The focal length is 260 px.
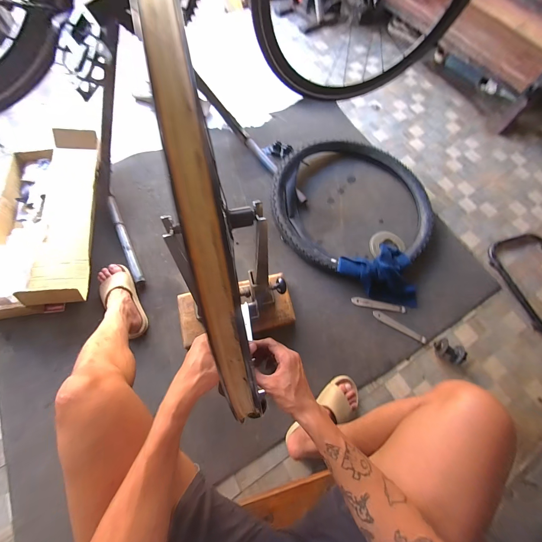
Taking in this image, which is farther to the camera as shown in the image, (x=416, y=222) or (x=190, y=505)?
(x=416, y=222)

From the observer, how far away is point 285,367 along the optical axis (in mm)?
432

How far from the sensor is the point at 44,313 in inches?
35.09

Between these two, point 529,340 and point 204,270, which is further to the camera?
point 529,340

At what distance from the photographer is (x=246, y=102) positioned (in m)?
1.381

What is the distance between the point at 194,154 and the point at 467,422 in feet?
1.780

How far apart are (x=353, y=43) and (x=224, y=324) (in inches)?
86.41

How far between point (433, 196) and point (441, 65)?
3.763ft

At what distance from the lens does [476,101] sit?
1462 mm

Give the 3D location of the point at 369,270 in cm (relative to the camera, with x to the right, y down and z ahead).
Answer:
(36.1, -0.2, 94.1)

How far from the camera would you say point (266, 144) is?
4.127 ft

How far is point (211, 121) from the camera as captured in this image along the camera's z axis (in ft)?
4.522

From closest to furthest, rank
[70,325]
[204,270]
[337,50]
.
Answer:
1. [204,270]
2. [70,325]
3. [337,50]

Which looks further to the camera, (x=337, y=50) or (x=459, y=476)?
(x=337, y=50)

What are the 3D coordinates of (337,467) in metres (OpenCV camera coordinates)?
(0.101, 0.299, 0.388)

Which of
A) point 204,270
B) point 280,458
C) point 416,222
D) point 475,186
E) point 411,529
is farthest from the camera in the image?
point 475,186

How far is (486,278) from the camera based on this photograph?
103.3cm

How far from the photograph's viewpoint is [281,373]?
431mm

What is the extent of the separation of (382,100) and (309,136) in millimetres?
544

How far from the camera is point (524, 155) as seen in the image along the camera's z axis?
133.8cm

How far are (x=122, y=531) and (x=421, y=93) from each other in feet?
6.717

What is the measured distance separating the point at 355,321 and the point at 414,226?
1.681ft

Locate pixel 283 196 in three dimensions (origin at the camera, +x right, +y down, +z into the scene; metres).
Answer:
(0.054, -0.313, 1.078)
